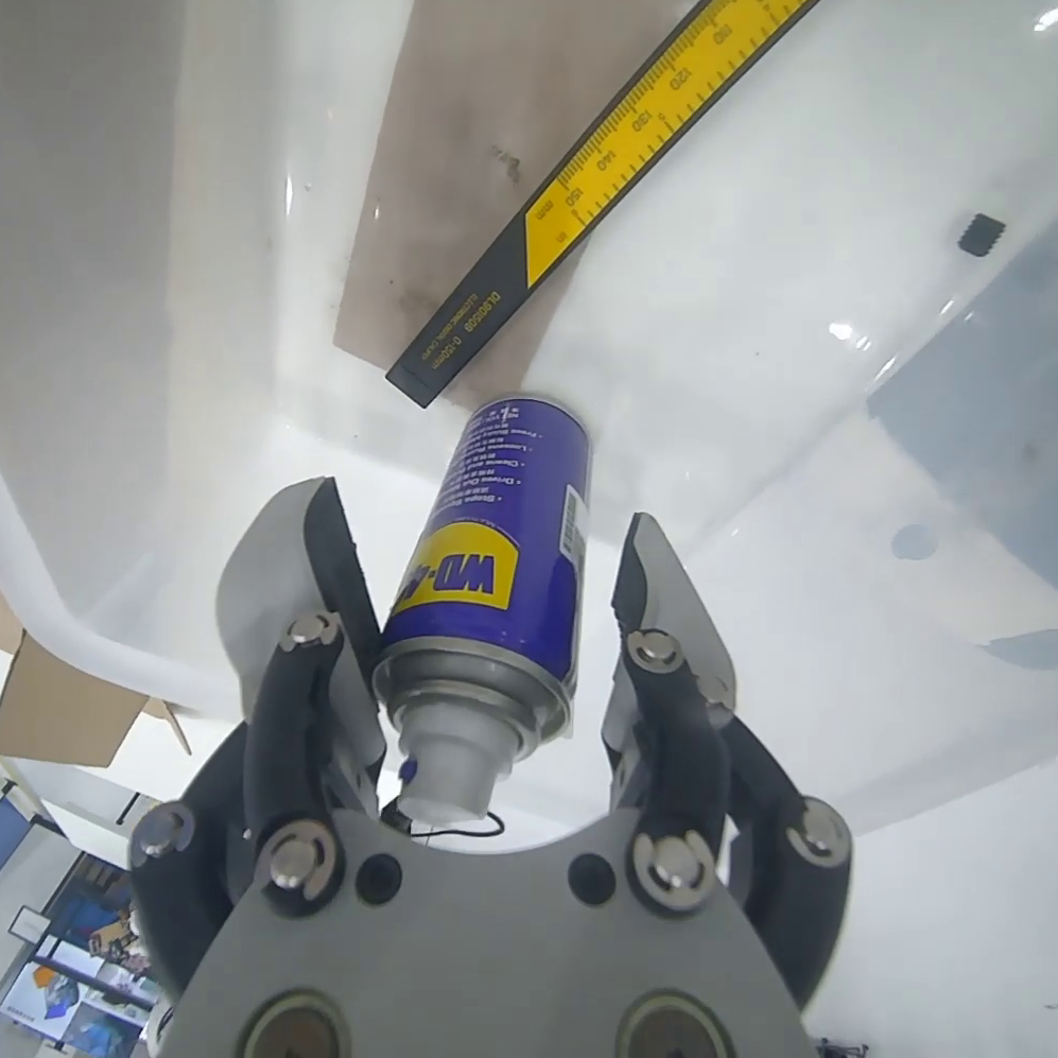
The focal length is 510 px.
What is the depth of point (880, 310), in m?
0.125
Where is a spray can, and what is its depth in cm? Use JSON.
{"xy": [474, 678], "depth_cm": 9.8}
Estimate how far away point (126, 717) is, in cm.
30.0
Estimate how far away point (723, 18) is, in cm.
9.1
